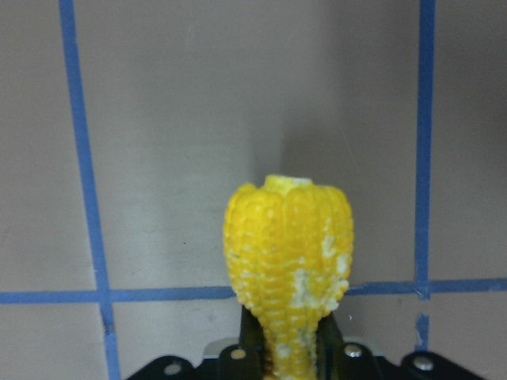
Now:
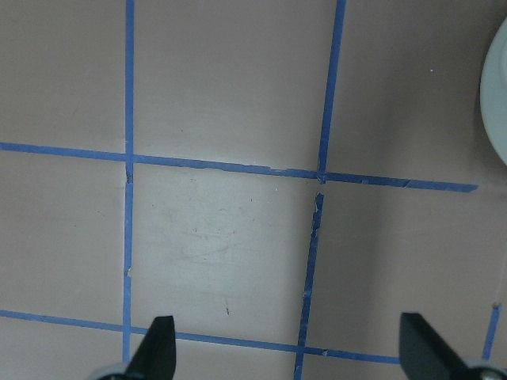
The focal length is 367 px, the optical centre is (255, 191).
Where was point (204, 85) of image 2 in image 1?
[212, 168]
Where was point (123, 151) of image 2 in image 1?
[94, 287]
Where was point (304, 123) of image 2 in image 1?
[384, 207]
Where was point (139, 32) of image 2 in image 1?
[96, 98]
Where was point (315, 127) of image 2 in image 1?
[403, 212]
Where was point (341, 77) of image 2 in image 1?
[437, 128]
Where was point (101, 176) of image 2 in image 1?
[64, 330]
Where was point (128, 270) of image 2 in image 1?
out of view
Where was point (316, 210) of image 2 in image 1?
[418, 341]
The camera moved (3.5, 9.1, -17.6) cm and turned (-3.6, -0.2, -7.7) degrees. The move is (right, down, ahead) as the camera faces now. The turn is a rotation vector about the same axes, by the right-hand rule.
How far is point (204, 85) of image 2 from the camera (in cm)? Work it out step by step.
In image 1: (212, 168)
Lens distortion: small
Without the rotation = (212, 168) rotated by (3.6, 0.2, 7.7) degrees = (218, 139)
Parallax in y = 139 - 85 = 54 px
Pixels from centre = 139 - 191 = -52 px
Depth = (focal length × move down - pixels from centre × move ahead) / parallax = (367 × 9.1 - (-52) × (-17.6)) / 54 = (3339.7 - 915.2) / 54 = 2424.5 / 54 = 44.9 cm
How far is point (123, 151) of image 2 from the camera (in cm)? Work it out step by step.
In image 1: (94, 287)
Lens distortion: small
Without the rotation = (94, 287) rotated by (3.6, 0.2, 7.7) degrees = (88, 241)
Parallax in y = 241 - 151 = 90 px
Pixels from centre = 241 - 191 = 50 px
Depth = (focal length × move down - pixels from centre × move ahead) / parallax = (367 × 9.1 - 50 × (-17.6)) / 90 = (3339.7 - (-880)) / 90 = 4219.7 / 90 = 46.9 cm
